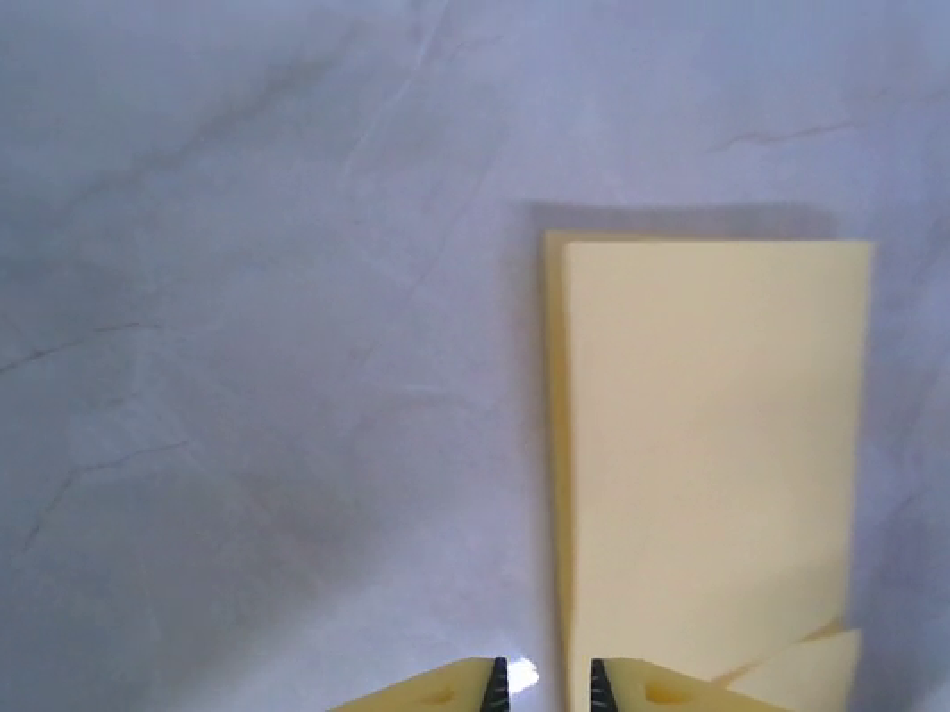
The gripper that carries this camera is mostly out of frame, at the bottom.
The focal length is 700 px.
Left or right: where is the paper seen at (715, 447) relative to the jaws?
Right.
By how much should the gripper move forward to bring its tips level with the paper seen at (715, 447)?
~6.9 cm.
